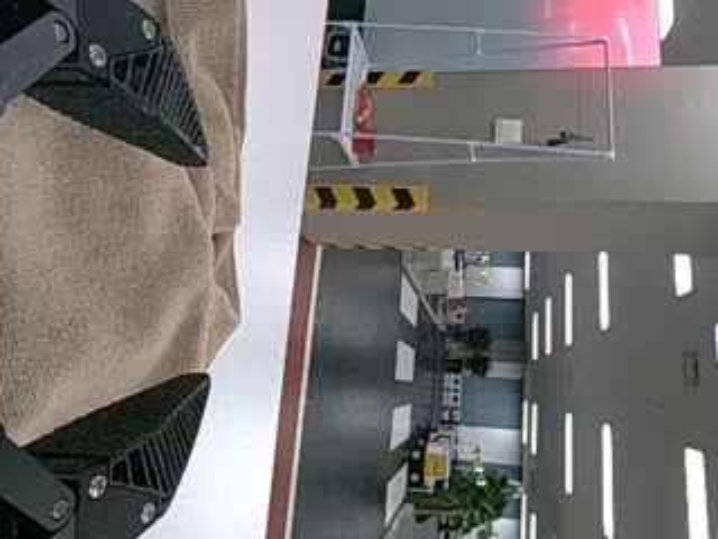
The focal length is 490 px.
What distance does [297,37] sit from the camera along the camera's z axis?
0.647m

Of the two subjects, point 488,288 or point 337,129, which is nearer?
point 337,129

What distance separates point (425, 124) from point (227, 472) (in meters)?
2.102

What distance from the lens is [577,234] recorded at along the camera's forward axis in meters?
2.488

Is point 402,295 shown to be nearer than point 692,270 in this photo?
No

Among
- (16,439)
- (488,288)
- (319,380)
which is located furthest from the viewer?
(488,288)

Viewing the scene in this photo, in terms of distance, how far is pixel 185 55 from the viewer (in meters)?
0.331

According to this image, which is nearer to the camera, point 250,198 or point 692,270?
point 250,198

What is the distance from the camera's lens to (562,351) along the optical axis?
29.587 feet

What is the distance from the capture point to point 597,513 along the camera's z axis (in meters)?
6.030

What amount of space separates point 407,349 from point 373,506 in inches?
108.18

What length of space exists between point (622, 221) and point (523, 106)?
72.4 cm

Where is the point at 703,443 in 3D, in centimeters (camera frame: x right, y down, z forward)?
(250.0, 126.5, 334.3)

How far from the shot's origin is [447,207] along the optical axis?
2275 millimetres

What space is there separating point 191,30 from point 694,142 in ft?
7.712

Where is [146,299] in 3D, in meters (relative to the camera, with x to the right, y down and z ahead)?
(-0.123, 0.018, 0.292)

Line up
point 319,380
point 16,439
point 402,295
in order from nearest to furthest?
point 16,439, point 319,380, point 402,295

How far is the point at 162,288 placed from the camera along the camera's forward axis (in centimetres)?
29.8

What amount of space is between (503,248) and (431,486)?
664.6 centimetres

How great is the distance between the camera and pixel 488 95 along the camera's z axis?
230.8 cm

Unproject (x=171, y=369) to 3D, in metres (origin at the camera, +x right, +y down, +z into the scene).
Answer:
(-0.119, 0.064, 0.320)

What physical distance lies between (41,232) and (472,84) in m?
2.381

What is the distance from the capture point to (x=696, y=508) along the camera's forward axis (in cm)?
338.1
